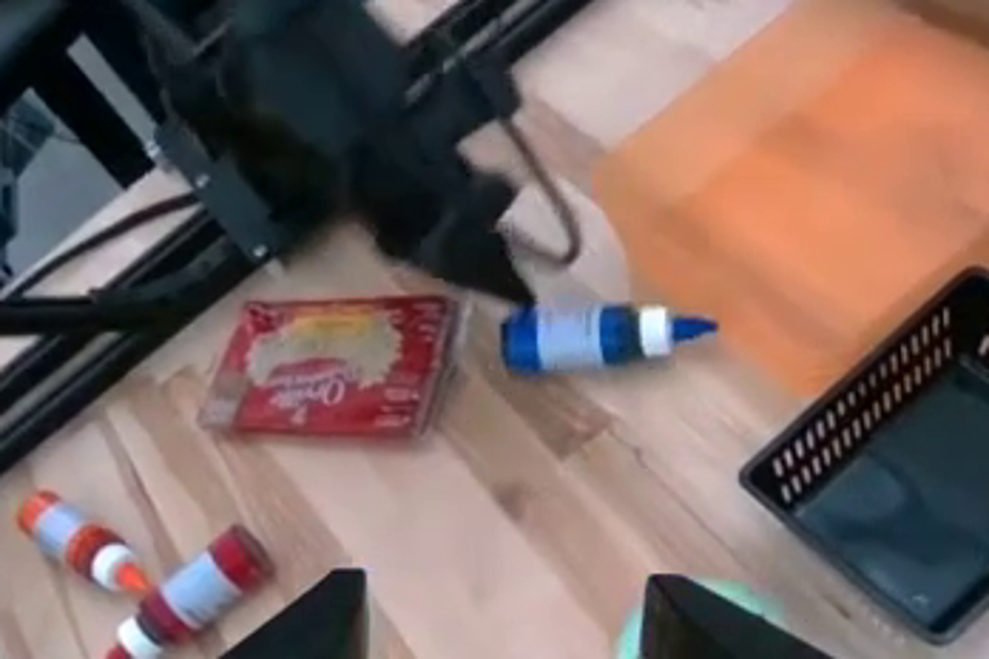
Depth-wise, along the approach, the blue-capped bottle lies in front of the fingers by 423 mm.
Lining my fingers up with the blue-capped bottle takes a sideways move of 64 mm right.
